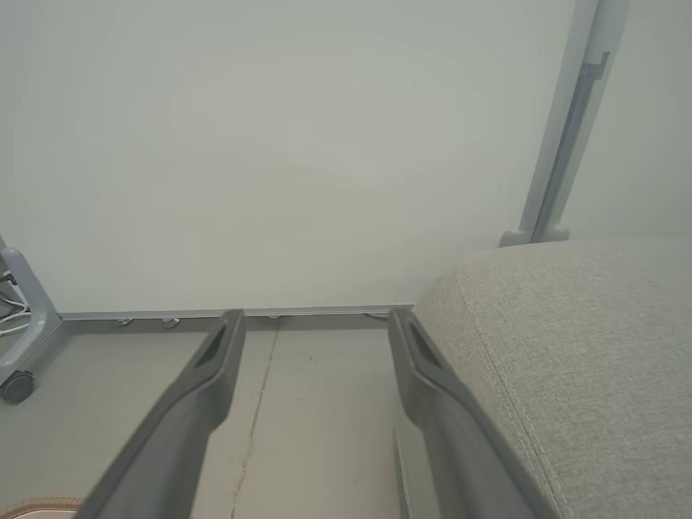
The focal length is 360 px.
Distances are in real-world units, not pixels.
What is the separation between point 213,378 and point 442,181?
1.914 ft

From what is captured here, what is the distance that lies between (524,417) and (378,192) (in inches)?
17.72

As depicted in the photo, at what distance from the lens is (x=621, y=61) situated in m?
0.535

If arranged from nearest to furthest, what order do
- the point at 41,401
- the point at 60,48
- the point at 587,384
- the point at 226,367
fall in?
the point at 226,367
the point at 587,384
the point at 60,48
the point at 41,401

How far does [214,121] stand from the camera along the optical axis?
1.752ft

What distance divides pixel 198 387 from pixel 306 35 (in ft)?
1.746

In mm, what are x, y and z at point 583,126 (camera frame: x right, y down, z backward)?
(358, -200, -577)

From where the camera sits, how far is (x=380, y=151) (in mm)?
575

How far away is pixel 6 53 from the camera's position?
0.464m

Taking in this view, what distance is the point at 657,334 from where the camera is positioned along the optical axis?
23.5 centimetres

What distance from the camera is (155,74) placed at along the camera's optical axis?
497 mm

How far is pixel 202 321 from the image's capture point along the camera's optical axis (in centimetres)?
80.7

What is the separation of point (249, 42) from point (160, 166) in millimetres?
233

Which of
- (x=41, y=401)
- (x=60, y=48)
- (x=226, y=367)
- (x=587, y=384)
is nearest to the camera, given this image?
(x=226, y=367)

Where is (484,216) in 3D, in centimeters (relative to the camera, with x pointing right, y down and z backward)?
(23.7, -7.3, -64.4)

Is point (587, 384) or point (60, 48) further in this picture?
point (60, 48)

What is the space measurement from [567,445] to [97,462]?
0.640 m

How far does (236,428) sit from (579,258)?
0.533m

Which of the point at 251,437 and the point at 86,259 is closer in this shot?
the point at 251,437

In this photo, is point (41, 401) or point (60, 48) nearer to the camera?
point (60, 48)

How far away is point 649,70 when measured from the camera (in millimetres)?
542

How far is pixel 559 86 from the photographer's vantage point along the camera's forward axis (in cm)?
54.8

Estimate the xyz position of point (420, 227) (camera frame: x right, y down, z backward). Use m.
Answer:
(0.130, -0.055, -0.648)
